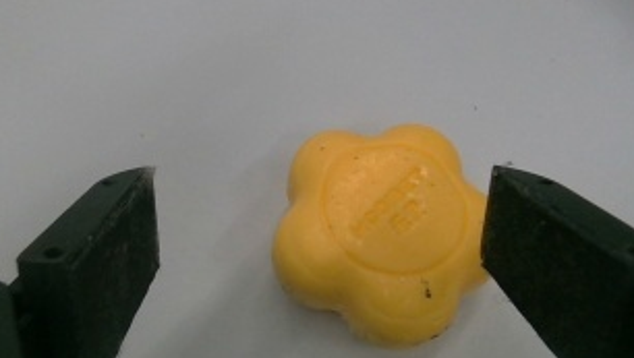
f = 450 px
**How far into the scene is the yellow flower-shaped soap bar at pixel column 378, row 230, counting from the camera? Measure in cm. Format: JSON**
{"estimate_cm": 11.7}

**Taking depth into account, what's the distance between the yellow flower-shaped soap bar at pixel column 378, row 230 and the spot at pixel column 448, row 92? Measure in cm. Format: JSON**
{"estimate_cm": 9.1}

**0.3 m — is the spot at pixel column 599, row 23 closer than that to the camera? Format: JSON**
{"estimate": true}

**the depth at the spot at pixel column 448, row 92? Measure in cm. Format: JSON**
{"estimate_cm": 18.5}

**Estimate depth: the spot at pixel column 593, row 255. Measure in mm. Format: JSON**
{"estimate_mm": 72}

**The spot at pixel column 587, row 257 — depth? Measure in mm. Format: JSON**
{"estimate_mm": 73}

